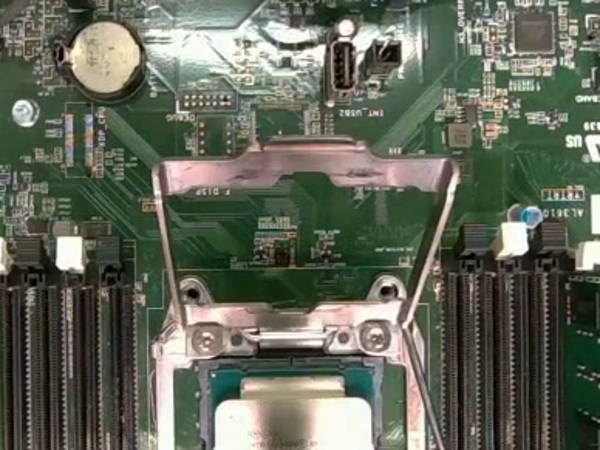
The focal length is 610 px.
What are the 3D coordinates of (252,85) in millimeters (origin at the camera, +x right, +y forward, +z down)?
(-14, 175, -40)

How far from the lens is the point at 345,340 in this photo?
0.555 feet

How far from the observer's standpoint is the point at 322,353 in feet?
0.556

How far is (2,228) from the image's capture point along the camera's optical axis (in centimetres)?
16.8

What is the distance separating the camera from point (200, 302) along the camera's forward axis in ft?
0.558

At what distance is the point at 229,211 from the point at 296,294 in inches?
1.19

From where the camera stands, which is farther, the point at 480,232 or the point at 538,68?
the point at 538,68

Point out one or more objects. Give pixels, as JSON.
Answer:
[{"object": "cpu cover", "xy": [306, 161]}]

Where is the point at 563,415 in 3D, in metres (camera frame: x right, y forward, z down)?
(0.073, 0.173, 0.053)

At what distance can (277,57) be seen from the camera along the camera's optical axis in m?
0.176

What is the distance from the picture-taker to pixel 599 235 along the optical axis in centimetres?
18.2

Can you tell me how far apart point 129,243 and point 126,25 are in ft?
0.199

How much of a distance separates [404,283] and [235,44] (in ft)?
0.274

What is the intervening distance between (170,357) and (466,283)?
0.085 metres

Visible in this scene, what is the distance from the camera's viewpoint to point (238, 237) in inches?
6.82

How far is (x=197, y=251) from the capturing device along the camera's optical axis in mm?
172
